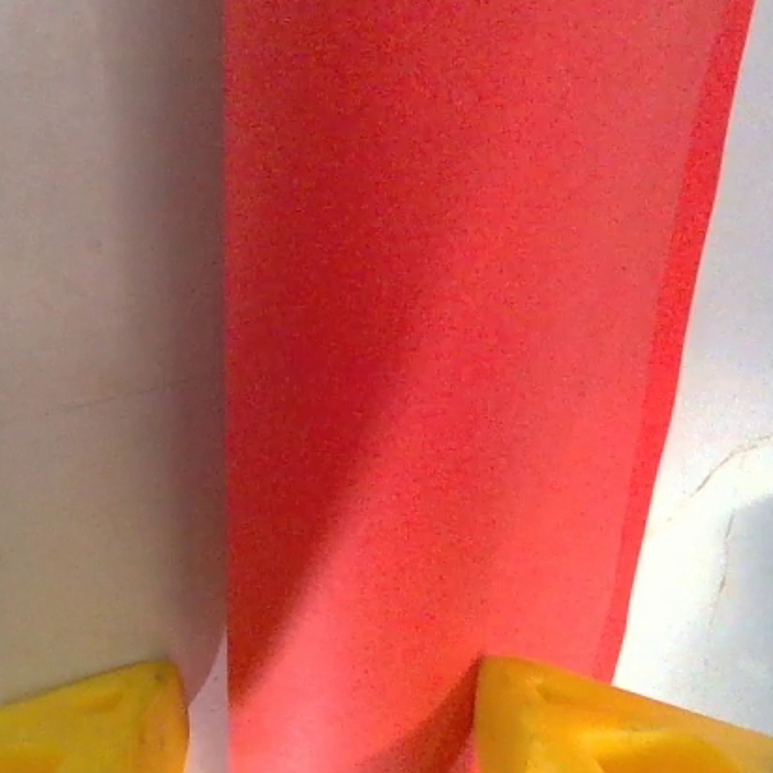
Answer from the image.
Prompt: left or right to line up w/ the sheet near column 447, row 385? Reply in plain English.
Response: To center on the sheet near column 447, row 385, the arm must translate right.

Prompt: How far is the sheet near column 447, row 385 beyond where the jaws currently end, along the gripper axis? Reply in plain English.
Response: Only counting the approach direction, the sheet near column 447, row 385 is forward of the fingertip plane by 17 millimeters.

